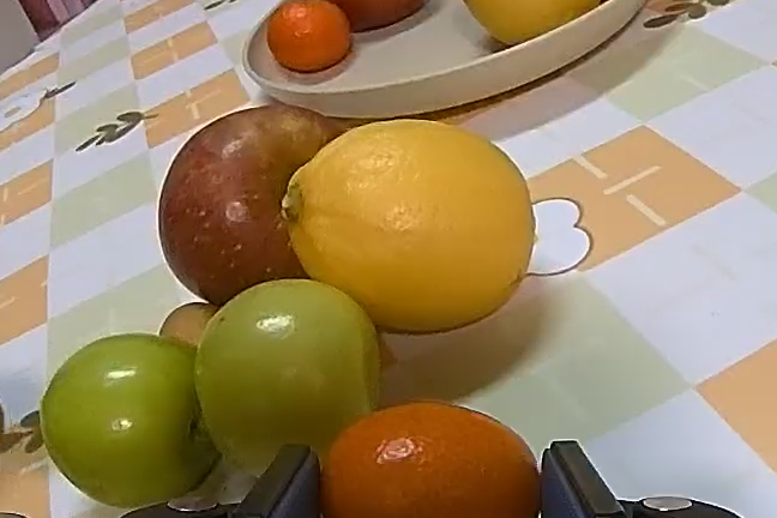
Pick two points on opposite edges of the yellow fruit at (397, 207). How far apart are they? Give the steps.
True span ≈ 5.9 cm
Edge pixels: (319, 151), (513, 291)
Apparent span = √((513 - 319)² + (291 - 151)²) = 239 px
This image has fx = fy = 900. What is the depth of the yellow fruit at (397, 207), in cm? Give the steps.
Distance = focal length × true span / apparent span = 900 × 5.9 / 239 = 22.2 cm
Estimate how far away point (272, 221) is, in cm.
24.2
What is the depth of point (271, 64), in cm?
40.0
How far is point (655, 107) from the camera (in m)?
0.302
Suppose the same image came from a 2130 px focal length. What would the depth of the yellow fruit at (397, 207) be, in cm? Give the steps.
Distance = focal length × true span / apparent span = 2130 × 5.9 / 239 = 52.6 cm
